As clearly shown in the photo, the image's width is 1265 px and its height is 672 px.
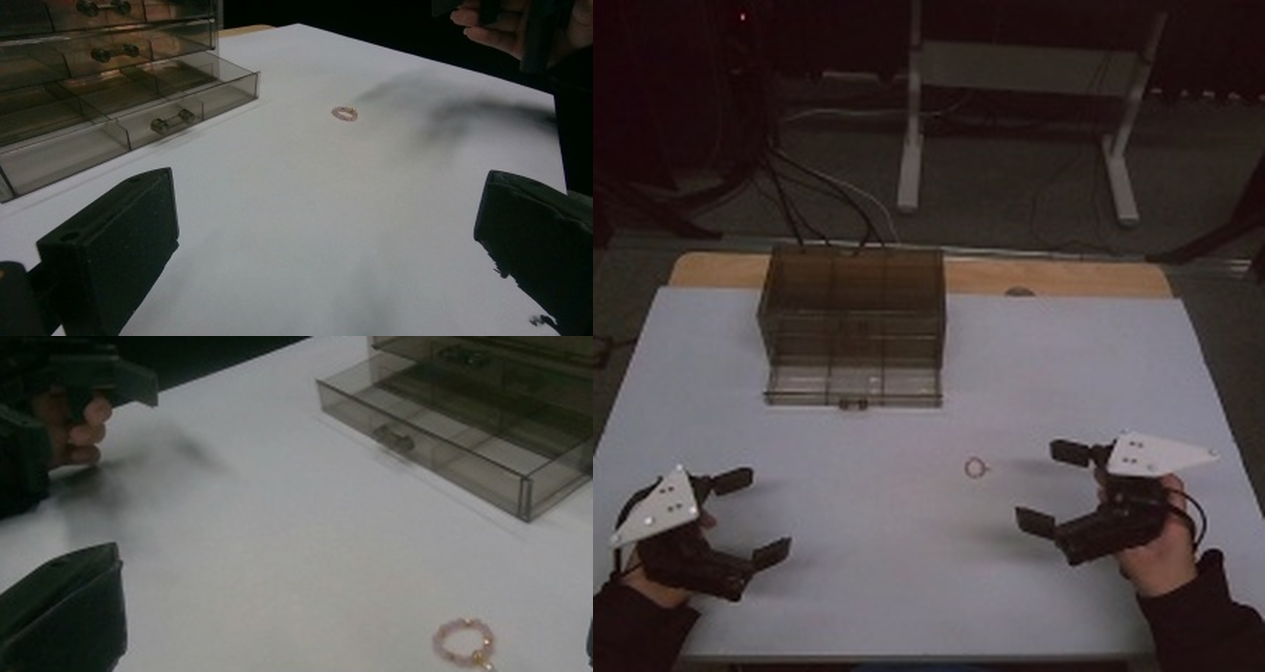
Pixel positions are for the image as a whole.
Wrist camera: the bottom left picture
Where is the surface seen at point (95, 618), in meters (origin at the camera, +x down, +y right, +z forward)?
(0.019, -0.033, 0.077)

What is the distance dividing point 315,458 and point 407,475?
0.258 feet

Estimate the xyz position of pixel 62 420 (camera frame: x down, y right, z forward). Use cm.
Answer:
(-6.6, -18.5, 38.6)

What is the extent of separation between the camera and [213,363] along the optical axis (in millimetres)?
607

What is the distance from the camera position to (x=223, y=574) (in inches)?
11.34

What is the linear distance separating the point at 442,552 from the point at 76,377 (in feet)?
0.94

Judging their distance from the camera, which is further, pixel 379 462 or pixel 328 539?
pixel 379 462

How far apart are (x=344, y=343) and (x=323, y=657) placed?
1.451ft

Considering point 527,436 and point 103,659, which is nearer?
point 103,659

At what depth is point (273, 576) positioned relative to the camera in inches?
10.96

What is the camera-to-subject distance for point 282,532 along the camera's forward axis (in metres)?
0.31

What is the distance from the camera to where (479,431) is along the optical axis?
0.36 metres

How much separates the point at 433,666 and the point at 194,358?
19.54 inches

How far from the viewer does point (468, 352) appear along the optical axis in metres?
0.35

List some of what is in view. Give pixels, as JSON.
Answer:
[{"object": "ring", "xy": [464, 642]}]

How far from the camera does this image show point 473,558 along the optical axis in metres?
0.26

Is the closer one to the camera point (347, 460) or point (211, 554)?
point (211, 554)

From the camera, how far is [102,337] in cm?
55.1
